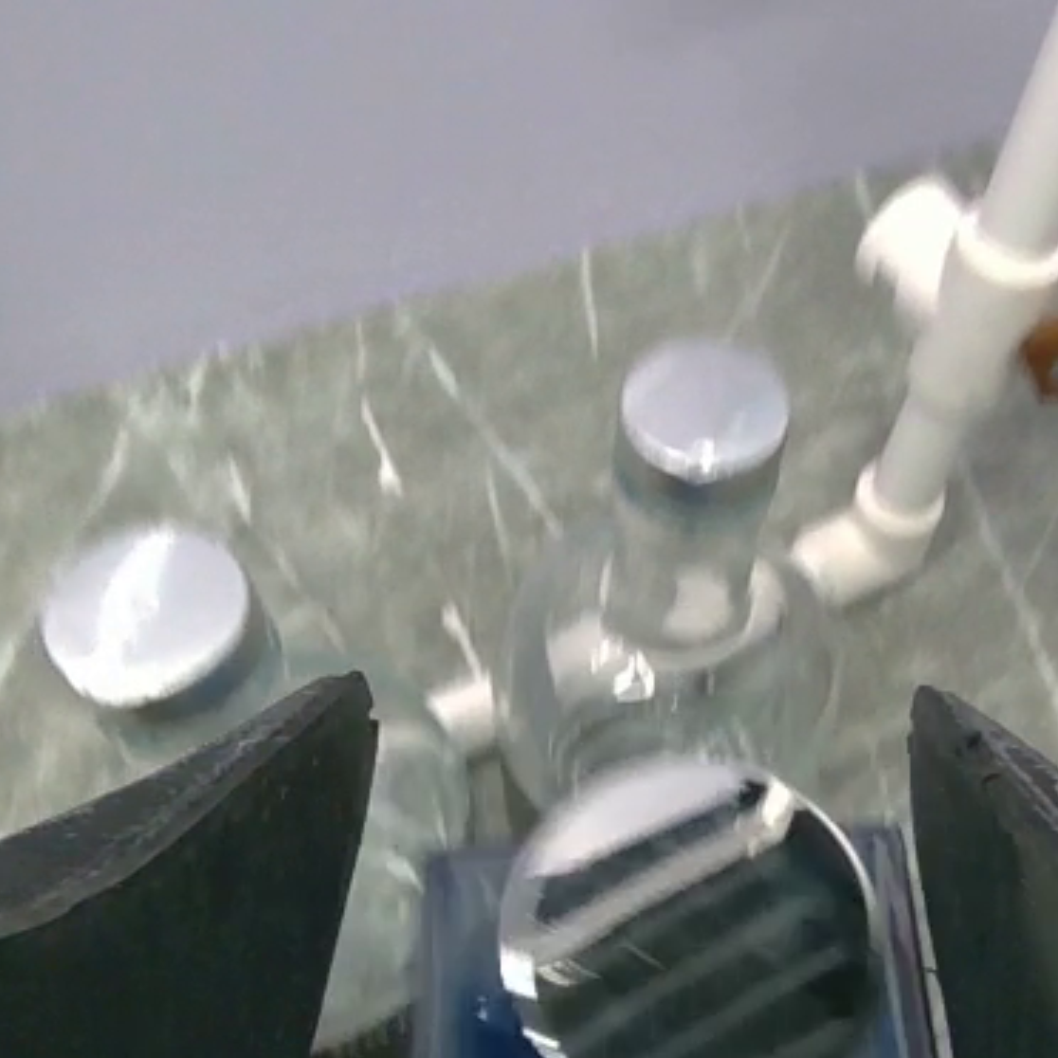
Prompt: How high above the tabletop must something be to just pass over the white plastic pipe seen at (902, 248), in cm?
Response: about 16.6 cm

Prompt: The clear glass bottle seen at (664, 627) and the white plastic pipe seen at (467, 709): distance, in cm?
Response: about 17.1 cm

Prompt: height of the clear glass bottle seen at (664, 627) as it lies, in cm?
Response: about 23.7 cm

